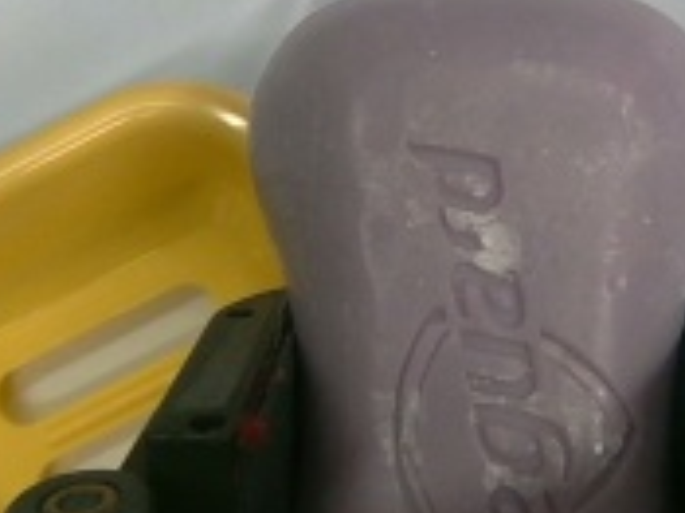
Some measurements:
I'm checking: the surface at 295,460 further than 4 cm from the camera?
Yes.
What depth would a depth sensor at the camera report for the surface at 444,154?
Approximately 7.2 cm.
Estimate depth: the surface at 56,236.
Approximately 14.4 cm.
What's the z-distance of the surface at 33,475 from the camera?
Approximately 14.9 cm.
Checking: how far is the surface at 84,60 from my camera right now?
Approximately 16.6 cm.
